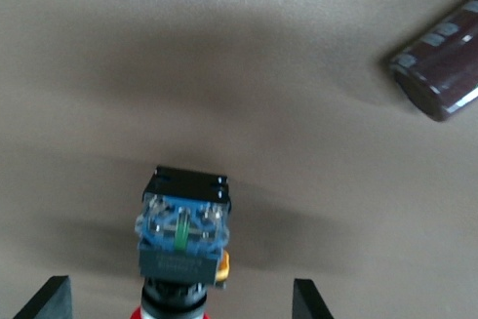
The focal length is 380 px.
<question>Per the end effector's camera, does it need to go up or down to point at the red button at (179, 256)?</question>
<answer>up</answer>
